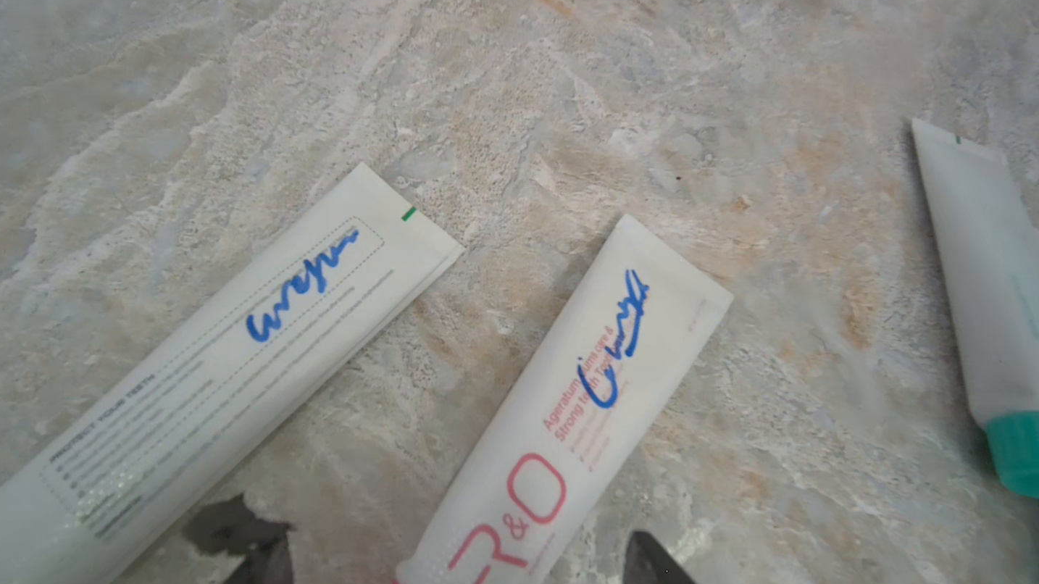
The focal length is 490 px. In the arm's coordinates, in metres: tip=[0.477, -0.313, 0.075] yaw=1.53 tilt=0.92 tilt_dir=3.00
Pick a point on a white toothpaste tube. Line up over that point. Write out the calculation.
White toothpaste tube: pixel (642, 314)
Where the gripper would land: (448, 538)
Offset right in the image ≈ 0.066 m
Offset up in the image ≈ 0.062 m
Image right, in the arm's axes = (cos(yaw), sin(yaw)) = (cos(1.53), sin(1.53)) = (0.041, 0.999)
Image up, in the arm's axes = (-sin(yaw), cos(yaw)) = (-0.999, 0.041)
Move = offset right * image right + offset up * image up = 0.066 * (0.041, 0.999) + 0.062 * (-0.999, 0.041) = (-0.059, 0.068) m
Target = tip + move = (0.477, -0.313) + (-0.059, 0.068) = (0.418, -0.245) m
Length of the move = sqrt((-0.059)^2 + 0.068^2) = 0.090 m
Lined up before moving (within 0.02 m)? 0.090 >= 0.02, so no
